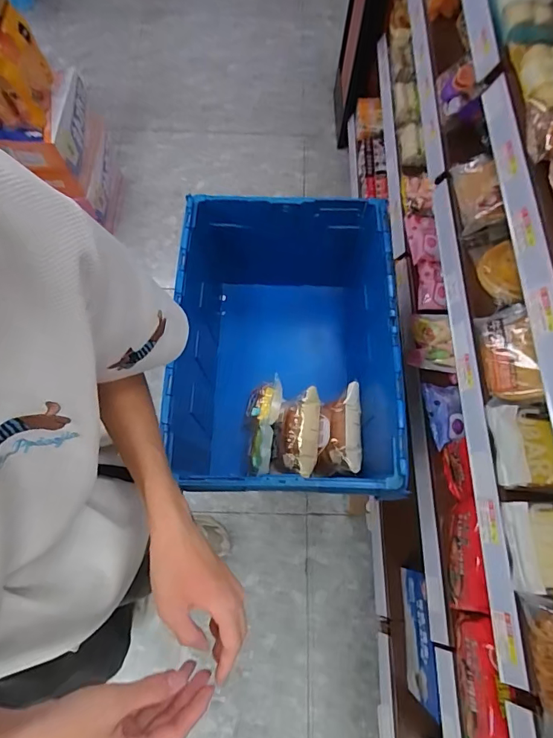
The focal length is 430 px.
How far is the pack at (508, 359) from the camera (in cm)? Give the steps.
Endpoints: (498, 310), (518, 403)
True span ≈ 15.1 cm
Apparent span = √((518 − 498)² + (403 − 310)²) = 95 px
Distance = focal length × true span / apparent span = 430 × 15.1 / 95 = 68.3 cm
